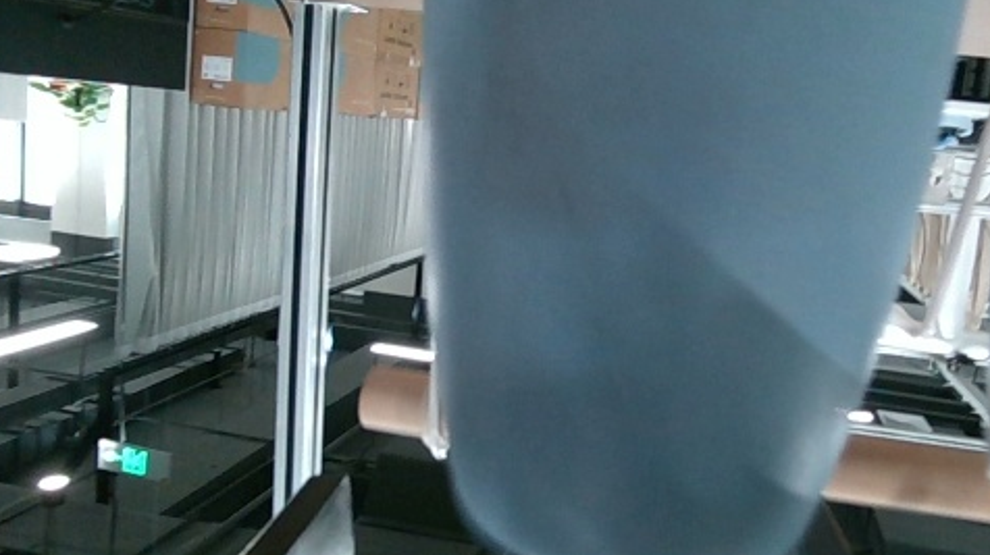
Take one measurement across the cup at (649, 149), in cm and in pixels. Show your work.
Real span: about 7.4 cm
Edge pixels: (430, 142), (927, 158)
Span in the image = sqrt((927 - 430)^2 + (158 - 142)^2) = 497 px
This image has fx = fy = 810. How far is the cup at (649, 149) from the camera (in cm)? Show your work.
Distance from the camera = focal length * real span / span in the image = 810 * 7.4 / 497 = 12.1 cm
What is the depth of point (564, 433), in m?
0.12
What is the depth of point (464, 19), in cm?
11.3
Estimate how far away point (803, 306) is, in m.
0.12
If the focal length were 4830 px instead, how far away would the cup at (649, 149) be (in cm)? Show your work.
Distance from the camera = focal length * real span / span in the image = 4830 * 7.4 / 497 = 71.9 cm
